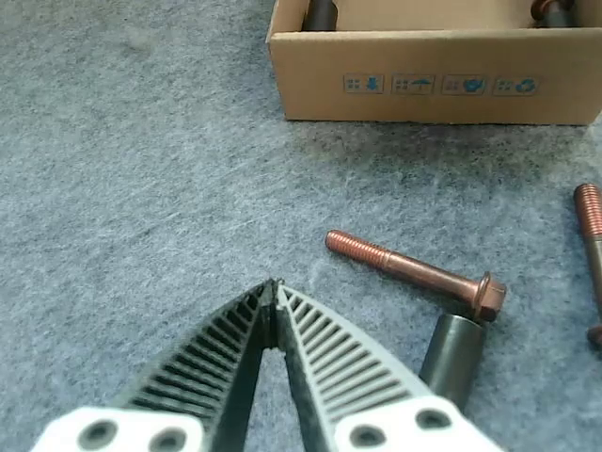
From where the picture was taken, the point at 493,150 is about 200 millimeters away.
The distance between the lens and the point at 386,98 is 203 millimeters.
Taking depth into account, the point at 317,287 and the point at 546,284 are 90 millimeters apart.
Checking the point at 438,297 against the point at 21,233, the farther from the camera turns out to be the point at 21,233.
